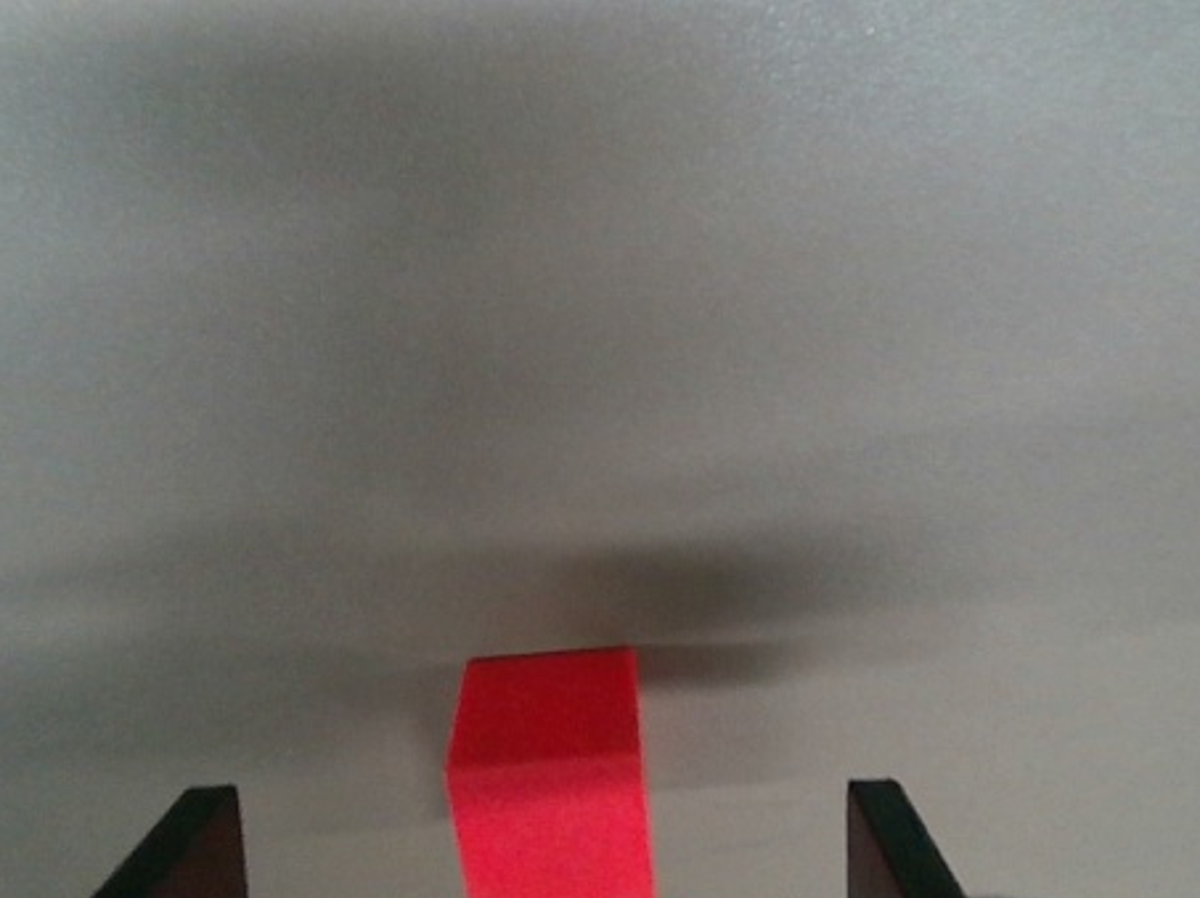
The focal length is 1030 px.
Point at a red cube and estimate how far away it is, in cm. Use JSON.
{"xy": [547, 756], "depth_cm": 18.2}
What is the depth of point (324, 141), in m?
0.173
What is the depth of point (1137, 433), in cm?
19.3
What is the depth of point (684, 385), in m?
0.189
